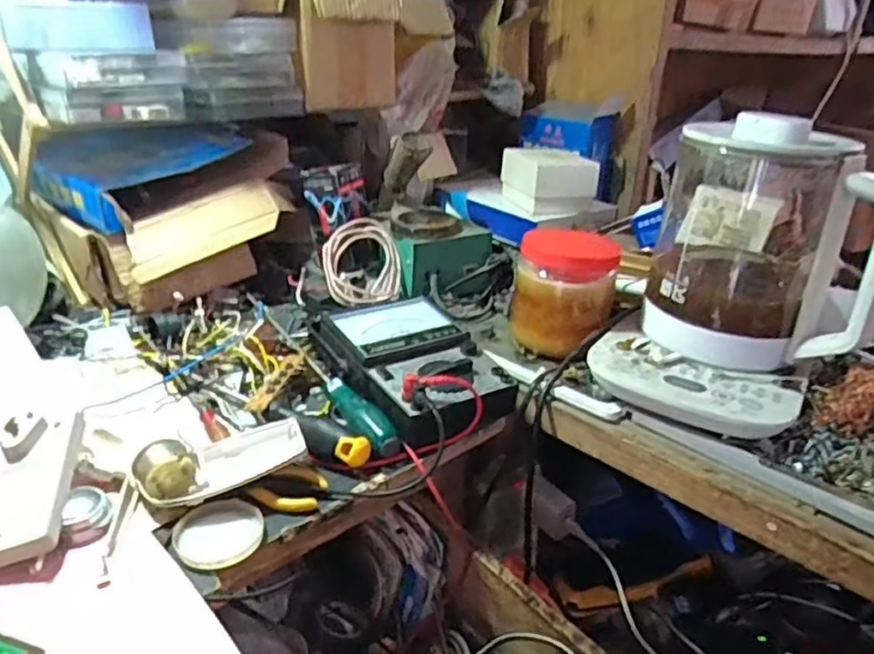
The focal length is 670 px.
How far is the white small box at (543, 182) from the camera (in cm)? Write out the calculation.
Edges: (500, 178), (599, 178)
Real size ≈ 12.7 cm
Apparent size = 599 - 500 = 99 px
Depth = focal length · real size / apparent size = 670 · 12.7 / 99 = 85.9 cm
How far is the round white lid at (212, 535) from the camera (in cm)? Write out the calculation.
Edges: (171, 535), (264, 535)
Real size ≈ 6.1 cm
Apparent size = 264 - 171 = 93 px
Depth = focal length · real size / apparent size = 670 · 6.1 / 93 = 43.9 cm
